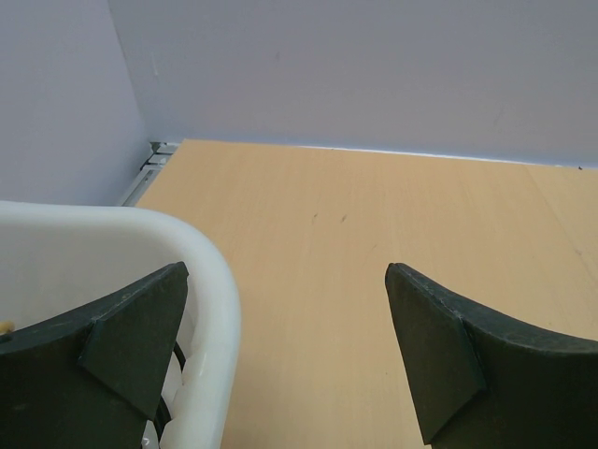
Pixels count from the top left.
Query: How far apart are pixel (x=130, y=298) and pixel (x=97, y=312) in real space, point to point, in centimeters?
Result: 1.1 cm
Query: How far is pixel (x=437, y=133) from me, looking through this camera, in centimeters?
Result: 52.0 cm
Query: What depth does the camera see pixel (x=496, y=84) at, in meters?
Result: 0.465 m
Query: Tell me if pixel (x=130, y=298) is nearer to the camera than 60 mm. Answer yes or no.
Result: No
